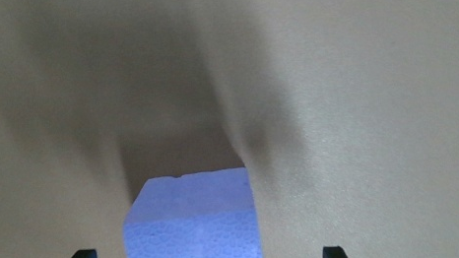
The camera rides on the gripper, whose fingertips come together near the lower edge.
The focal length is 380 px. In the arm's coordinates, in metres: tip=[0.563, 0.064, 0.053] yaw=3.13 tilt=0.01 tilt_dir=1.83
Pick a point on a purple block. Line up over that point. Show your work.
Purple block: pixel (191, 225)
Spot straight below the gripper: (211, 252)
Gap right in the picture ≈ -0.008 m
Gap up in the picture ≈ 0.013 m
Picture right, in the arm's axes = (cos(yaw), sin(yaw)) = (cos(3.13), sin(3.13)) = (-1.000, 0.012)
Picture up, in the arm's axes = (-sin(yaw), cos(yaw)) = (-0.012, -1.000)
Move = gap right × picture right + gap up × picture up = -0.008 × (-1.000, 0.012) + 0.013 × (-0.012, -1.000) = (0.008, -0.013) m
Goal = tip + move = (0.563, 0.064) + (0.008, -0.013) = (0.571, 0.051) m
Length of the move = √(0.008² + (-0.013)²) = 0.015 m
Lined up before moving (within 0.02 m)? 0.015 < 0.02, so yes
